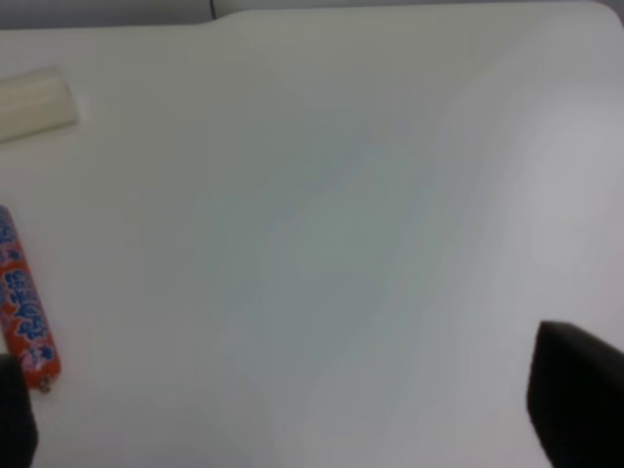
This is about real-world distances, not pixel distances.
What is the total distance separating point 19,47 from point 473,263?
1.569 ft

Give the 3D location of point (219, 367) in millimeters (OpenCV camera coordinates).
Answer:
(-64, 79, 393)

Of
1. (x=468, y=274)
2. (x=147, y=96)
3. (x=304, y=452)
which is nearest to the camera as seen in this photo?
(x=304, y=452)

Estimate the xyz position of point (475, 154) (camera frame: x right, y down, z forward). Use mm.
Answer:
(130, -76, 497)

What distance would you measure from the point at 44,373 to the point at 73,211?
148 mm

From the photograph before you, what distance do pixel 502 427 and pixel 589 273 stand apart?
0.137 metres

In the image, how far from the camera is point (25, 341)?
377mm

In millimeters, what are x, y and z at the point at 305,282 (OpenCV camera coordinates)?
(-9, 26, 430)

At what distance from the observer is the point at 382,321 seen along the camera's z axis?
1.347 feet

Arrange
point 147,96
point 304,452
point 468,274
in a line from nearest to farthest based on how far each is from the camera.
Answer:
1. point 304,452
2. point 468,274
3. point 147,96

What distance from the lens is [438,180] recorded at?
1.580 ft

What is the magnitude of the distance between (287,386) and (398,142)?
23.2cm

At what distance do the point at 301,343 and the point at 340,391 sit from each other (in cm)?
4.2

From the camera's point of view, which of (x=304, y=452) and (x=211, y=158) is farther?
(x=211, y=158)

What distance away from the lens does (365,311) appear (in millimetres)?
415

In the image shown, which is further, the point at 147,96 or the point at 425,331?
the point at 147,96

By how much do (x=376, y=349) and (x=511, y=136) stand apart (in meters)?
0.230

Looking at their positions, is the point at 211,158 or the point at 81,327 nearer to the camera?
the point at 81,327

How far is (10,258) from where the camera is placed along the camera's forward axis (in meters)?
0.417

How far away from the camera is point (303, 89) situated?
1.792 ft

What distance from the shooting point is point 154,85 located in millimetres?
553

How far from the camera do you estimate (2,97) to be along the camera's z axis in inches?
19.16

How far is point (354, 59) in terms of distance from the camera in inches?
22.37
